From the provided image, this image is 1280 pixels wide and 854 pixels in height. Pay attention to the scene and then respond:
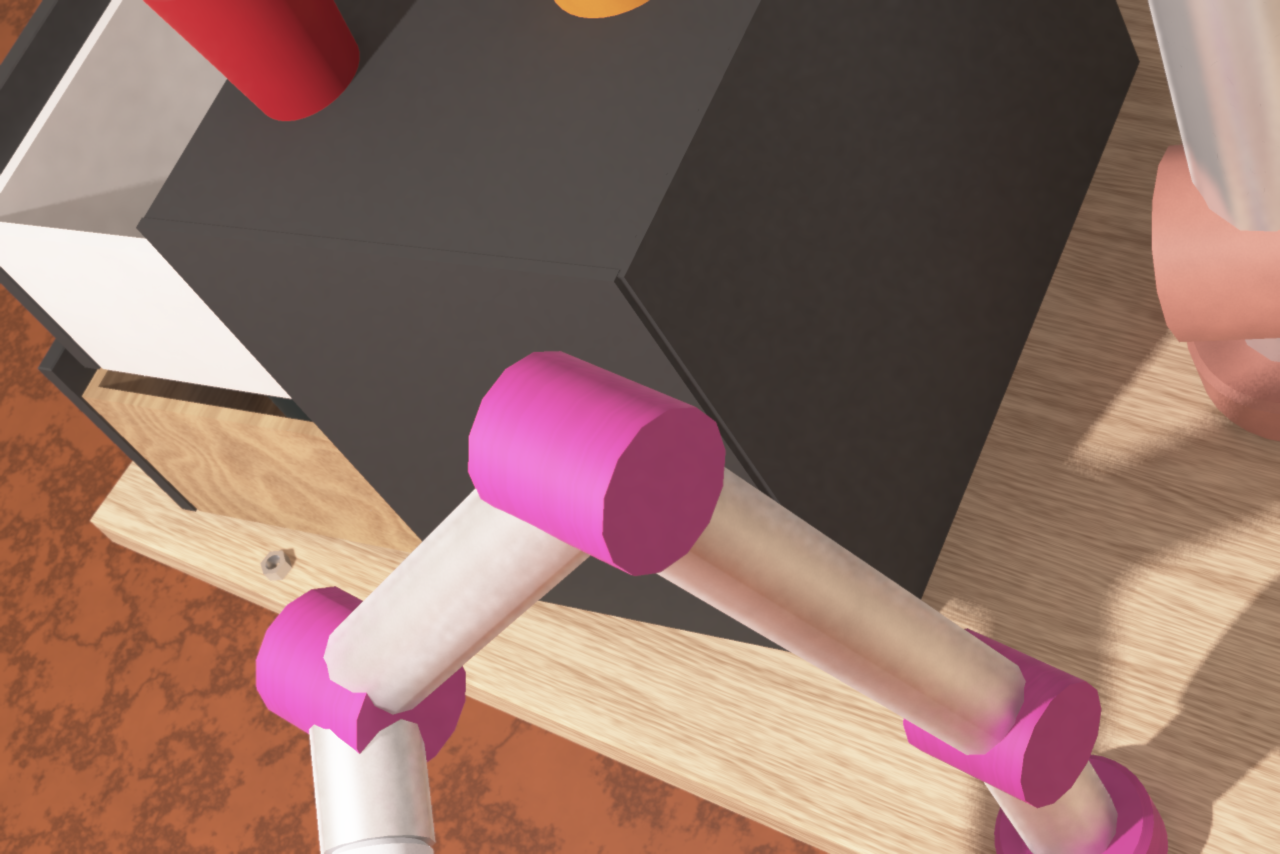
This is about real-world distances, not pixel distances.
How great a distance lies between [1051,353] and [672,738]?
298 mm

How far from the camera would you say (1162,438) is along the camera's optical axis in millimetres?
1296

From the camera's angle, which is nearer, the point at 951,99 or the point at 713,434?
the point at 713,434

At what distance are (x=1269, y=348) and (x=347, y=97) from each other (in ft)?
1.568

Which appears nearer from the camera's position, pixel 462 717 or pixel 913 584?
pixel 913 584

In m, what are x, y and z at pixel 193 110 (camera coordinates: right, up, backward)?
(-0.260, 0.184, -1.432)

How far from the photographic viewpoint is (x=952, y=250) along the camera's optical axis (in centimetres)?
128.1

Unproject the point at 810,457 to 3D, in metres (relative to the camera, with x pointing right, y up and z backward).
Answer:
(0.082, -0.015, -1.184)

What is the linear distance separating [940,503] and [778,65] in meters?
0.297

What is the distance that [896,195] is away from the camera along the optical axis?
122.3 cm

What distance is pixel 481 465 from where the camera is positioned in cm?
81.8

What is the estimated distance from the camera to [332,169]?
3.783ft

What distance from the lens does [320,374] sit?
125.3 centimetres

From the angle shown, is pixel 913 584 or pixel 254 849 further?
pixel 254 849

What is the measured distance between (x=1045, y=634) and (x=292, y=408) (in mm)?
506

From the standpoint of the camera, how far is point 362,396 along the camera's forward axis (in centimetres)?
125.5

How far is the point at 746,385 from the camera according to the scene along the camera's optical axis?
44.36 inches

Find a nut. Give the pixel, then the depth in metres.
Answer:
(271,563), 1.510 metres
